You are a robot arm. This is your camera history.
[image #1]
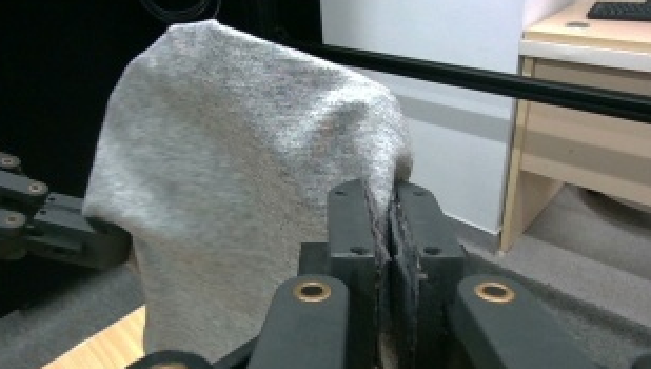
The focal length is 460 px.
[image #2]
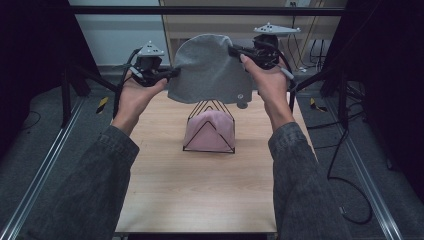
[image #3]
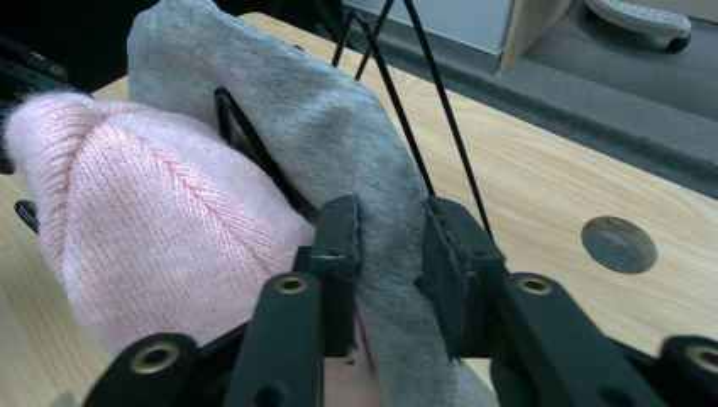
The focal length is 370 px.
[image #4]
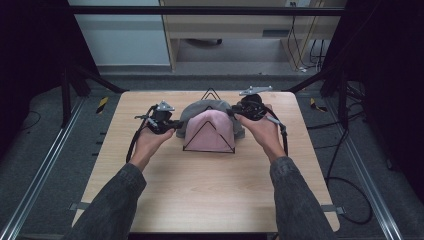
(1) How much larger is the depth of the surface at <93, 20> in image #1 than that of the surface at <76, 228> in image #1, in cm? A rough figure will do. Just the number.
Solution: 105
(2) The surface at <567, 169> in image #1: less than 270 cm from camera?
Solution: Yes
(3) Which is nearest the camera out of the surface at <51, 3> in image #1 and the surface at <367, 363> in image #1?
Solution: surface at <367, 363> in image #1
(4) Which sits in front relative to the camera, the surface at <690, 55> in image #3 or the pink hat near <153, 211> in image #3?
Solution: pink hat near <153, 211> in image #3
